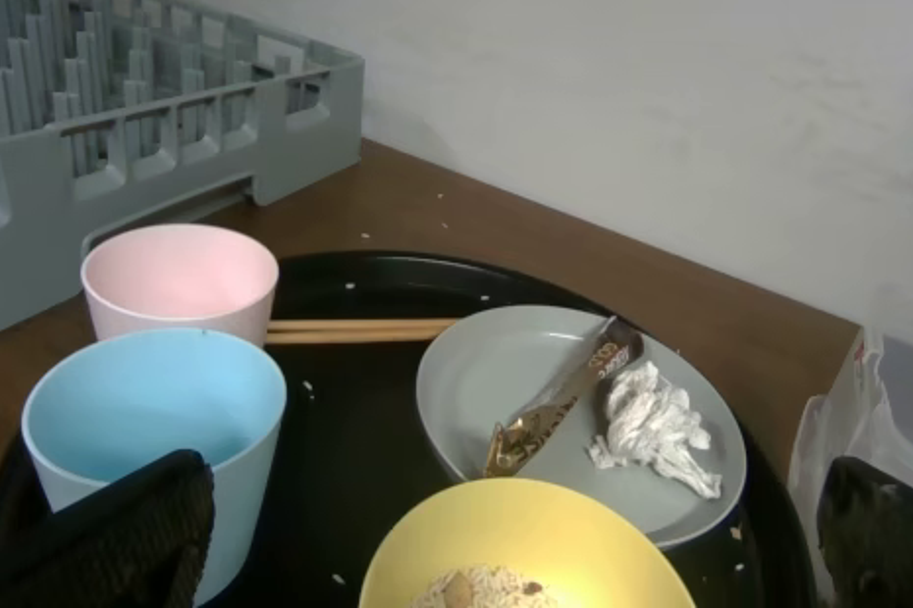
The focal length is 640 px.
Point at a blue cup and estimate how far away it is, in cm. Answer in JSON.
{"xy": [156, 422], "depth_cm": 24.4}
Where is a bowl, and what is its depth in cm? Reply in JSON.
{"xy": [519, 540], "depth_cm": 26.2}
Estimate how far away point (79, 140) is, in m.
0.355
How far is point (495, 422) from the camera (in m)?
0.358
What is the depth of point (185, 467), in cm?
8.8
